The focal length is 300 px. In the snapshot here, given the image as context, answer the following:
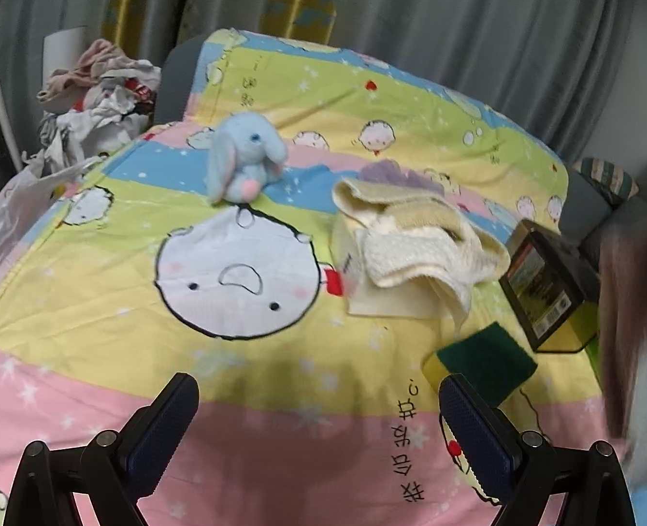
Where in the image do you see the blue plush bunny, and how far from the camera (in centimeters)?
(245, 160), 28.8 centimeters

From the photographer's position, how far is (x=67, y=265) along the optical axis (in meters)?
0.19

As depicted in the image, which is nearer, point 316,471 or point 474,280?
point 316,471

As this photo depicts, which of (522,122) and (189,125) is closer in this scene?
(189,125)

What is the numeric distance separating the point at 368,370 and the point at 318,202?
223mm

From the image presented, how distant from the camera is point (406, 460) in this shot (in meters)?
0.16

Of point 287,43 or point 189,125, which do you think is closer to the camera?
point 189,125

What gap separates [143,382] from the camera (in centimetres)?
15.1

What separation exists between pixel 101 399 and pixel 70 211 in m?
0.22

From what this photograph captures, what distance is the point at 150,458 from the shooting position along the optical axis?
2.37 inches

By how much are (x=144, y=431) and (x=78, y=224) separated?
26.6cm

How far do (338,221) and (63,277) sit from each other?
255mm

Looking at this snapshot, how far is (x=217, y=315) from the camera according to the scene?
0.21m

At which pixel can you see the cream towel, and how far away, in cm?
(419, 250), 19.2 cm

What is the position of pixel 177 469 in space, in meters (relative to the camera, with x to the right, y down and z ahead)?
(-0.080, 0.110, 0.119)

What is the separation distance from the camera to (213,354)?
0.18 m

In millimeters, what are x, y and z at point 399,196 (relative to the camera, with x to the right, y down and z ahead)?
(65, -58, 246)

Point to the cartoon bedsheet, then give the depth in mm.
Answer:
(274, 443), 150 mm

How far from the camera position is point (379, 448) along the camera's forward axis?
0.16 metres

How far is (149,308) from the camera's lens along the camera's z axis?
192 mm
